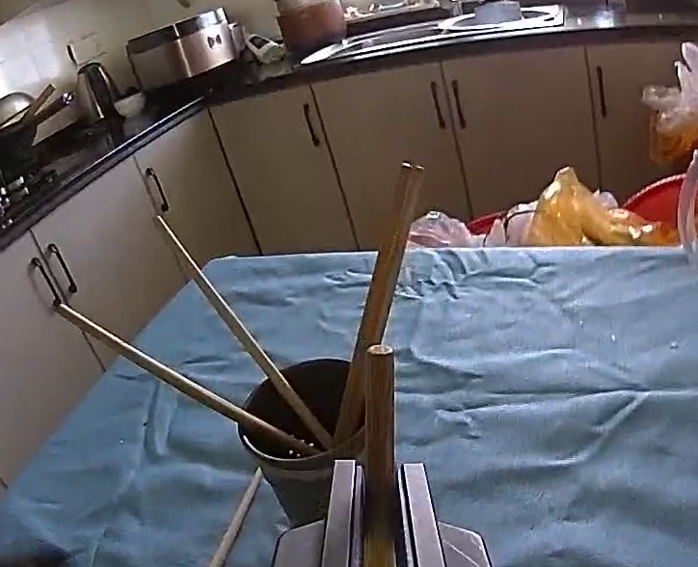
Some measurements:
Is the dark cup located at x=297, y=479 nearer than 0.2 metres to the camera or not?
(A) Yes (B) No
B
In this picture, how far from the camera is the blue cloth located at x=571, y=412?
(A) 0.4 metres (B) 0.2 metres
A
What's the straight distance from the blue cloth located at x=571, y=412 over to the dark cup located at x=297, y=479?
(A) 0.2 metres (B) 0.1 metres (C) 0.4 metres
A
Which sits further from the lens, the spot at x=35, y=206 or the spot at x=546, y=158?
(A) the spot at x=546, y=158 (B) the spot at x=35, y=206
A
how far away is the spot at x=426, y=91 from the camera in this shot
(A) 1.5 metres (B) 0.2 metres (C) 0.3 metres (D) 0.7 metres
A
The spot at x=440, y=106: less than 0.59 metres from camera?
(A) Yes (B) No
B
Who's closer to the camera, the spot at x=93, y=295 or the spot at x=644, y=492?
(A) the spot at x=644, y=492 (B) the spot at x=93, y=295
A
